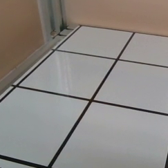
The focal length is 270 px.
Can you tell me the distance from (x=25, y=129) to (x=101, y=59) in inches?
6.28

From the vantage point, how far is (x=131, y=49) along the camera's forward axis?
42.0 centimetres

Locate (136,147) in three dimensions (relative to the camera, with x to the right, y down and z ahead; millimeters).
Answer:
(50, 60, 255)

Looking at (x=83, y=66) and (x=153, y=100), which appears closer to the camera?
(x=153, y=100)

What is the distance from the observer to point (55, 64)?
397mm

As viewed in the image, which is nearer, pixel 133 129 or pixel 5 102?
pixel 133 129

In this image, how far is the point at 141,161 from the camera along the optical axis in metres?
0.241

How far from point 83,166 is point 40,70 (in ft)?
0.587

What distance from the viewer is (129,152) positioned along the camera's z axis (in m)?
0.251

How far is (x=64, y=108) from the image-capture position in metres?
0.314

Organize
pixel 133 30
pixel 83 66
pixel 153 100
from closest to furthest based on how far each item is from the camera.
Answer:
pixel 153 100, pixel 83 66, pixel 133 30

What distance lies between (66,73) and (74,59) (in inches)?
1.47

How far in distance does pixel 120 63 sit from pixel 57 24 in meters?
0.205

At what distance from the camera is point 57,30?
1.777 feet

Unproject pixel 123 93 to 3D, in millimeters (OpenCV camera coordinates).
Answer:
(48, 12, 328)

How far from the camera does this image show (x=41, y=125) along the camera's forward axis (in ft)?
0.966

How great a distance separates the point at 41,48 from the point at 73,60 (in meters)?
0.091

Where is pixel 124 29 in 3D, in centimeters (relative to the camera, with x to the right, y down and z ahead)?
(7.6, -10.3, 51.2)

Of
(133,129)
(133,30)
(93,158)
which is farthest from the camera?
(133,30)

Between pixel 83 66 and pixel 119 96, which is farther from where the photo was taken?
pixel 83 66

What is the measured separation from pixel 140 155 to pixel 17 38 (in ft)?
0.996

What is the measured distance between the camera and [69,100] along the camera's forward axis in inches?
12.80

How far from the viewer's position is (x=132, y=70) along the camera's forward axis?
37.0cm
